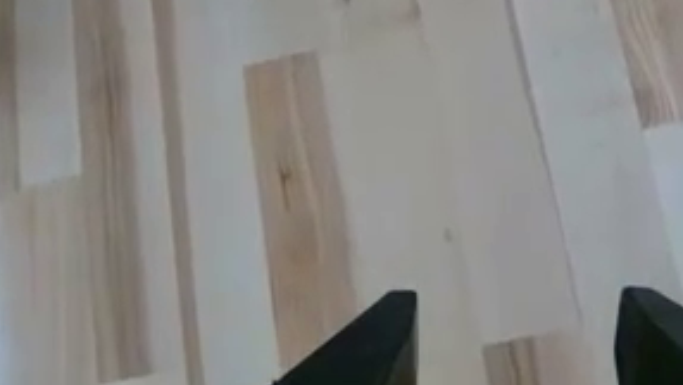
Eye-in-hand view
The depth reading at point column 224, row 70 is 38.6 cm.
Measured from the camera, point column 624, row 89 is 33.2 cm away.
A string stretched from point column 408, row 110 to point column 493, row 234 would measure 7.0 cm.
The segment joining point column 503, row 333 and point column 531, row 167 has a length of 7.4 cm.
